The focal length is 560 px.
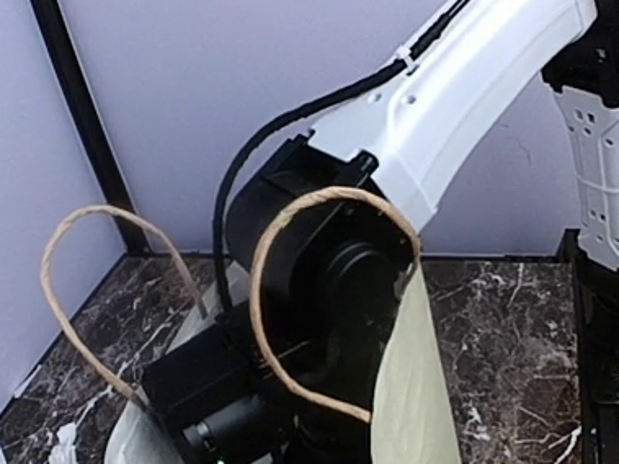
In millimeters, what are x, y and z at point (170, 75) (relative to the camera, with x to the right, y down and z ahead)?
(-206, -233, 799)

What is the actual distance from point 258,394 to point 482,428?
339 mm

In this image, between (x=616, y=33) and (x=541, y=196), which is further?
(x=541, y=196)

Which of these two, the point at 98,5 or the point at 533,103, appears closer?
the point at 533,103

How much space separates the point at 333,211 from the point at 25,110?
27.77 inches

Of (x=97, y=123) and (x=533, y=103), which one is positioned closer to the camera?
(x=533, y=103)

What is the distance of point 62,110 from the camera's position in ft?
2.729

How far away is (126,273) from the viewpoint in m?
0.884

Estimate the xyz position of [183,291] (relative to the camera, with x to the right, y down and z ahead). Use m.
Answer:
(-0.185, 0.086, 0.808)

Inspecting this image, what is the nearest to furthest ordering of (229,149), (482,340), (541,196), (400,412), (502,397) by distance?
(400,412), (502,397), (482,340), (541,196), (229,149)

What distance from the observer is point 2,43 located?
70.5cm

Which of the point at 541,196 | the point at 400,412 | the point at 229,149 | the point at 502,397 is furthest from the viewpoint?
the point at 229,149

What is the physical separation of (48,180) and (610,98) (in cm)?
76.8

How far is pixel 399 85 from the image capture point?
26.1 centimetres

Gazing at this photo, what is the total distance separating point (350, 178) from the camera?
0.237 meters

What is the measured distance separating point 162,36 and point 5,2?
0.252 metres

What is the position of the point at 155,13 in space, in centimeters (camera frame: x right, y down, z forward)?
(-22.0, -31.4, 74.5)

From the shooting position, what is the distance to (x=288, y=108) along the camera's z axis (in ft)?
2.556

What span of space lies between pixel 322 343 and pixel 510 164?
55.9cm

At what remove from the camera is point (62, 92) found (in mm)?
830

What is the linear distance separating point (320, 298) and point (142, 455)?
0.125m

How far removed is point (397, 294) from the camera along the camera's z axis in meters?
0.259

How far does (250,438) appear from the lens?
25.5 cm
